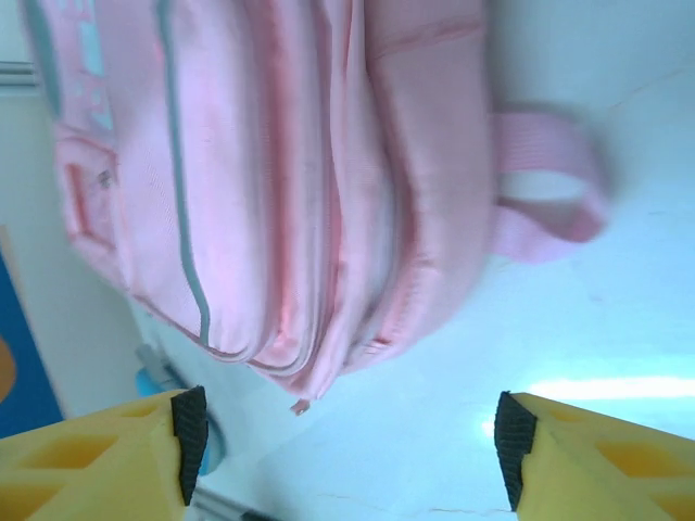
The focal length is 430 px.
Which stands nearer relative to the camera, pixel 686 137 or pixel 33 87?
pixel 686 137

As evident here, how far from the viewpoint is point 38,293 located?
2.118 feet

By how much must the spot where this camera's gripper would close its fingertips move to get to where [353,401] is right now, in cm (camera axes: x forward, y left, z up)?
(22.7, -0.5, -7.2)

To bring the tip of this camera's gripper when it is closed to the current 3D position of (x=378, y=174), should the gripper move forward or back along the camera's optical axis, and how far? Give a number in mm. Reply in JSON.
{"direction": "forward", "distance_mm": 77}

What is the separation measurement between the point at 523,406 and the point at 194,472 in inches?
2.72

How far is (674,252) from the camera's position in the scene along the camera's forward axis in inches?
6.16

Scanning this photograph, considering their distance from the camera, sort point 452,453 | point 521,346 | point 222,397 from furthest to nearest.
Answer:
point 222,397 → point 452,453 → point 521,346

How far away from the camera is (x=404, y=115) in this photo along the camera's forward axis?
0.550ft

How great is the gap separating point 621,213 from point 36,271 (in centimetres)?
76.1

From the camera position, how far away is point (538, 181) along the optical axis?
0.607 ft

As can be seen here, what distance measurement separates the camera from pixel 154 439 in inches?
2.84

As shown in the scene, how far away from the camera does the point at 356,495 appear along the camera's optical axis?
354 millimetres

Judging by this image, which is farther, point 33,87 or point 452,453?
point 33,87

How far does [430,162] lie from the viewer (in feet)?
0.564

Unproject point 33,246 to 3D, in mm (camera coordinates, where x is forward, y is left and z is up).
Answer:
(657, 485, 21)

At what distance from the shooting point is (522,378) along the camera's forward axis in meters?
0.215

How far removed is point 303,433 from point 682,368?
30.5 centimetres

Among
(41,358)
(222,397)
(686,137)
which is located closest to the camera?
(686,137)

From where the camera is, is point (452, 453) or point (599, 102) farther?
point (452, 453)

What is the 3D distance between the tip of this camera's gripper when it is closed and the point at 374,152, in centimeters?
10.9

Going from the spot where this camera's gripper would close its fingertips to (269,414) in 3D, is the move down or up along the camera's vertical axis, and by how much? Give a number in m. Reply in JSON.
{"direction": "down", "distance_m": 0.121}

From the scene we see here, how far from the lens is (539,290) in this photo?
19.7cm

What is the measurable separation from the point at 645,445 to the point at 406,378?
21.0cm

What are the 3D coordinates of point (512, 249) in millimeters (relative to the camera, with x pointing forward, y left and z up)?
(201, -79, 5)

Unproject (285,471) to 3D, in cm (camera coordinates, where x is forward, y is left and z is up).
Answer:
(43.9, 6.2, -21.9)

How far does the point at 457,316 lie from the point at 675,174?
11.7 cm

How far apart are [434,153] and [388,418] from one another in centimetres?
19.9
